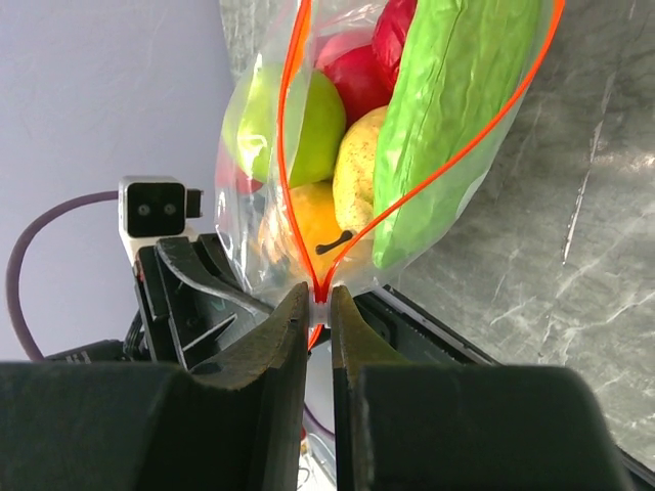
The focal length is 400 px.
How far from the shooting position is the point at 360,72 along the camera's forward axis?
0.220 m

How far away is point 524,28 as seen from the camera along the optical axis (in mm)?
145

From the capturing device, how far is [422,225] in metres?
0.167

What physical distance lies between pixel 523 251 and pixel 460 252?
0.056m

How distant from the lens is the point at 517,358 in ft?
0.970

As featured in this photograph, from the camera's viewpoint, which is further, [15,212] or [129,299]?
[129,299]

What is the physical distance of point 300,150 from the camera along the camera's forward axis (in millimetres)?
210

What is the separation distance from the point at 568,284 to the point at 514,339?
0.224 feet

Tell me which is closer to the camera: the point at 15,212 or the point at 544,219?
the point at 544,219

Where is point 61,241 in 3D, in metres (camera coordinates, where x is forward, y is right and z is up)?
(0.566, -0.389, 0.002)

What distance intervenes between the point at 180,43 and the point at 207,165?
17.4cm

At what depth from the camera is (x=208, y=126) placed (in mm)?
611

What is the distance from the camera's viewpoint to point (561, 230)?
0.770 ft

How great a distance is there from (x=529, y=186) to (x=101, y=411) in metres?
0.255

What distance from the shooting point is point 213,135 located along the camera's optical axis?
0.620 m

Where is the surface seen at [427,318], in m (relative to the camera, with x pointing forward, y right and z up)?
(0.381, 0.087, -0.071)

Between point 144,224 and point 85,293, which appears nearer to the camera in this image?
point 144,224
